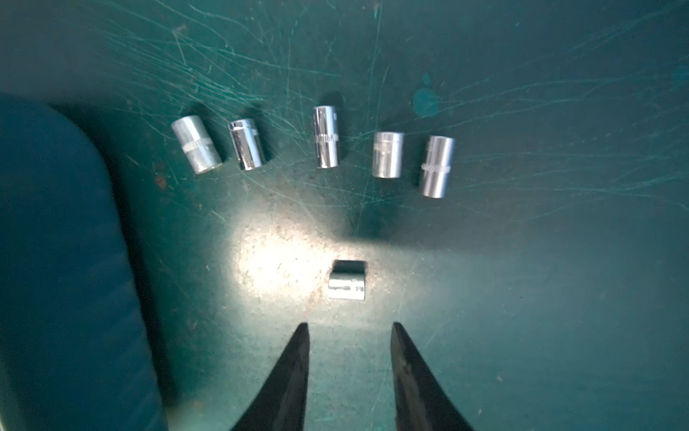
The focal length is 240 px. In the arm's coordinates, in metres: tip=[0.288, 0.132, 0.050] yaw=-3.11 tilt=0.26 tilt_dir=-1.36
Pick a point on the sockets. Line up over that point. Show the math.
Sockets: at (327, 135)
Where the gripper would land: (347, 301)
Gap right in the image ≈ -0.010 m
Gap up in the image ≈ 0.077 m
Image right, in the arm's axes = (cos(yaw), sin(yaw)) = (cos(-3.11), sin(-3.11)) = (-1.000, -0.032)
Image up, in the arm's axes = (-sin(yaw), cos(yaw)) = (0.032, -1.000)
Move = gap right · image right + gap up · image up = -0.010 · (-1.000, -0.032) + 0.077 · (0.032, -1.000) = (0.012, -0.077) m
Target = tip + move = (0.288, 0.132) + (0.012, -0.077) = (0.300, 0.055) m
Length of the move = √(0.012² + (-0.077)²) = 0.078 m
Lined up before the move (within 0.02 m)? 0.078 ≥ 0.02, so no
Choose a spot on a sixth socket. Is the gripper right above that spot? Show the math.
Sixth socket: at (346, 285)
Where the gripper would land: (347, 301)
Gap right in the image ≈ 0.000 m
Gap up in the image ≈ 0.008 m
Image right, in the arm's axes = (cos(yaw), sin(yaw)) = (cos(-3.11), sin(-3.11)) = (-1.000, -0.032)
Image up, in the arm's axes = (-sin(yaw), cos(yaw)) = (0.032, -1.000)
Move = gap right · image right + gap up · image up = 0.000 · (-1.000, -0.032) + 0.008 · (0.032, -1.000) = (0.000, -0.008) m
Target = tip + move = (0.288, 0.132) + (0.000, -0.008) = (0.288, 0.124) m
Length of the move = √(0.000² + (-0.008)²) = 0.008 m
Lined up (within 0.02 m)? 0.008 < 0.02, so yes
